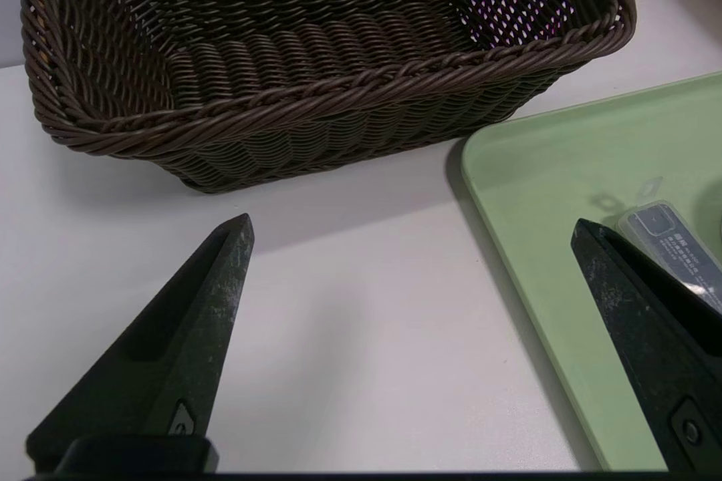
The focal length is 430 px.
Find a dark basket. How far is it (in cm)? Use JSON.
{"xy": [180, 62], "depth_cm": 31.5}
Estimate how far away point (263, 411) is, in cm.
22.4
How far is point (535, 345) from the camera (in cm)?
24.3
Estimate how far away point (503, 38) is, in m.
0.31
